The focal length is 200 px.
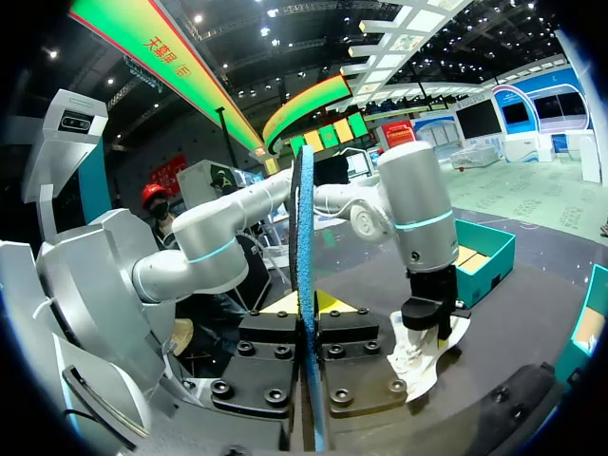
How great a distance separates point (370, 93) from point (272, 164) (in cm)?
547.8

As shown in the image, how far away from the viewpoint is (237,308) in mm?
1451

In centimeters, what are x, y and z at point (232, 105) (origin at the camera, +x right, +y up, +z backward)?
(-258.8, 384.7, -575.2)

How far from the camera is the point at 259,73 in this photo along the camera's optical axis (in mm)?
5477

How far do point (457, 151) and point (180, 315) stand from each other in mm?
9615

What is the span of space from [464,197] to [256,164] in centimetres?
730.1

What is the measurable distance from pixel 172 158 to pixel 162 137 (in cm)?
101.9

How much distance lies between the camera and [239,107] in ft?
22.377

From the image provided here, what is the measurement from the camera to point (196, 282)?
1.165 ft

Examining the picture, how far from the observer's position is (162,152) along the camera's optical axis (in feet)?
18.817

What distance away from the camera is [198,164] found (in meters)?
4.762

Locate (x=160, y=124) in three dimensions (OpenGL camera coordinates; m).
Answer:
(-5.467, 3.463, -5.342)

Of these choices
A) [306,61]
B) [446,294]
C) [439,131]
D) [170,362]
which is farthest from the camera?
[439,131]

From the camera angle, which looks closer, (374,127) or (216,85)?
(216,85)

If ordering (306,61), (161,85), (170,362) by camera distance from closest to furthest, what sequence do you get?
(170,362) < (161,85) < (306,61)

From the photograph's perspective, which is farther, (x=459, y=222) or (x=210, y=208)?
(x=459, y=222)

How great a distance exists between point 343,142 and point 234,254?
8124 mm

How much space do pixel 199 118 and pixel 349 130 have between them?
6050 mm

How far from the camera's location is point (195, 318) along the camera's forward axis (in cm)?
129.1

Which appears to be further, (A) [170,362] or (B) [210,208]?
(A) [170,362]

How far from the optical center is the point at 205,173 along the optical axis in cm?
477.7

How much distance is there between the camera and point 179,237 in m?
0.344

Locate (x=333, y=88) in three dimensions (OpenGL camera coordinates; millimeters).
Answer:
(970, 4894, -6422)
